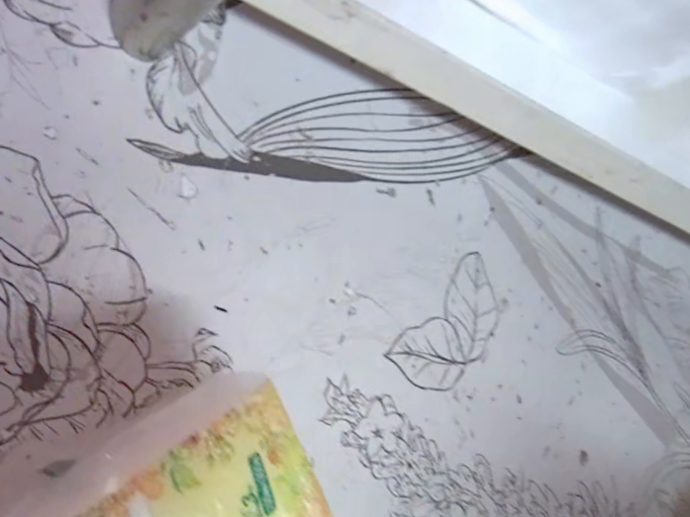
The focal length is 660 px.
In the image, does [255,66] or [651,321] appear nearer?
[255,66]

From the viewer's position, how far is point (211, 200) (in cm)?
21.6

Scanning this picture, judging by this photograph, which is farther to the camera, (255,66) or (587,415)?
(587,415)

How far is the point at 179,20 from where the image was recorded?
191 mm

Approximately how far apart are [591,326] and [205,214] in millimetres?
194

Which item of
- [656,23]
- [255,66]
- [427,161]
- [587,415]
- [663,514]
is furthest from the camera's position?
[663,514]

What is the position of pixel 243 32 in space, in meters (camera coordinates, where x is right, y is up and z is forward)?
(-0.036, 0.073, 0.237)

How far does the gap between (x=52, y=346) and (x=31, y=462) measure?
1.19 inches

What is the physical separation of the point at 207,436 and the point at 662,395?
27.1 centimetres

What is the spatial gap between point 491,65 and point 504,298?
0.12 metres

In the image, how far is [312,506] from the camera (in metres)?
0.17

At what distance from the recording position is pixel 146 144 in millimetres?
202

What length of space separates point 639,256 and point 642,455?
0.08m

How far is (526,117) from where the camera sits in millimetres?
223

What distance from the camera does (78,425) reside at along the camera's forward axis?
0.559 ft

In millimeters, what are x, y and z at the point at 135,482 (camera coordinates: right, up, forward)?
(-44, -45, 136)

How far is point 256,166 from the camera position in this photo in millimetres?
231

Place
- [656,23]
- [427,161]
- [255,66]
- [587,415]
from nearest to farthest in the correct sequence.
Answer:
[656,23] < [255,66] < [427,161] < [587,415]

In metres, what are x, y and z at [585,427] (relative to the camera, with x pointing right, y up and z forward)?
(0.091, -0.067, 0.325)

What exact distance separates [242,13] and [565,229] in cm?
17.3

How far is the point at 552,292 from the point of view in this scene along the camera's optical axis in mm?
327

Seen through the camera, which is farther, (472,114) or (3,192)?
(472,114)

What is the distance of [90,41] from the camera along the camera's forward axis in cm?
19.5
